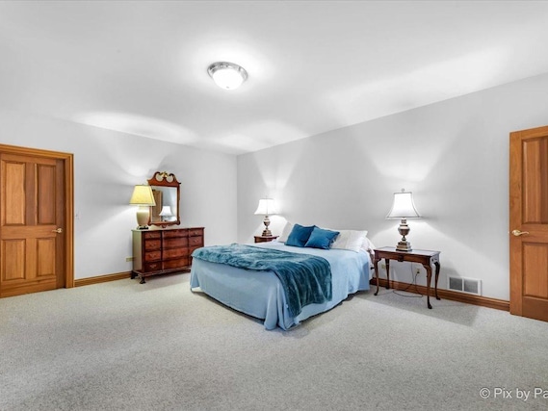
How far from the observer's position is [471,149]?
129 inches

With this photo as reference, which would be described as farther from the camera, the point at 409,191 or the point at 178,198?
the point at 178,198

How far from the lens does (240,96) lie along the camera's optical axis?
3.46 meters

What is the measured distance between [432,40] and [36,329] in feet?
15.2

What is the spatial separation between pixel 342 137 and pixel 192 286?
11.2ft

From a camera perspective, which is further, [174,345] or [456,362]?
[174,345]

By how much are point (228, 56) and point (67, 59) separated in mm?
1541

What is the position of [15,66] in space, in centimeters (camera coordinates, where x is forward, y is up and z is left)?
(279, 139, 258)

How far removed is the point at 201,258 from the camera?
375 cm

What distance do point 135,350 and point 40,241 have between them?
3087 mm

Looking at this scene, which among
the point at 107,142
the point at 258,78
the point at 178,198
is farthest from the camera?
the point at 178,198

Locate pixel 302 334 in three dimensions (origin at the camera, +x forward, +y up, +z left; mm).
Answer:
(2548, -1227, -278)

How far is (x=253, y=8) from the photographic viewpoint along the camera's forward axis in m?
2.00

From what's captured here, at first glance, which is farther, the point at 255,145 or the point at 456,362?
the point at 255,145

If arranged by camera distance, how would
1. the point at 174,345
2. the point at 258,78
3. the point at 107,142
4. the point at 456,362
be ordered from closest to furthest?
the point at 456,362 → the point at 174,345 → the point at 258,78 → the point at 107,142

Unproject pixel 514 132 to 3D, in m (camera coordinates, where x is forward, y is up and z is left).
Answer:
(2.86, 0.80, -2.64)

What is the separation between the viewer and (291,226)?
16.6 ft

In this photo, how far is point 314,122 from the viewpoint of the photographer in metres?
4.41

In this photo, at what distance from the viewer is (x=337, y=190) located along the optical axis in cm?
469

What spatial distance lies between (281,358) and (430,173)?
3.04 m

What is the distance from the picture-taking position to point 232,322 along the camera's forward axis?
2.85m

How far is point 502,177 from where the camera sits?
10.0ft

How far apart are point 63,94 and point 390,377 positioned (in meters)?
4.54
